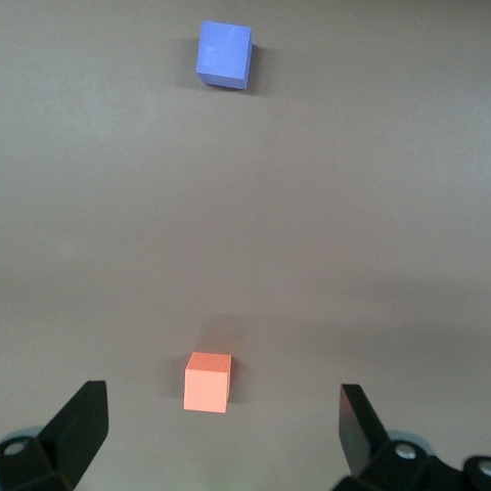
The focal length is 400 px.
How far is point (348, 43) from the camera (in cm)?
52.9
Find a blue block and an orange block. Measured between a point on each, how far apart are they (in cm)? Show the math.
Blue block: at (226, 43), depth ≈ 47.9 cm
Orange block: at (208, 368), depth ≈ 57.0 cm
Difference in the image plane ≈ 42.5 cm
Depth difference = 57.0 - 47.9 = 9.1 cm
Total distance = √(difference in the image plane² + depth difference²) = √(42.5² + 9.1²) = 43.5 cm
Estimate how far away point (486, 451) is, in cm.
63.3
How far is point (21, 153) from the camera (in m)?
0.567
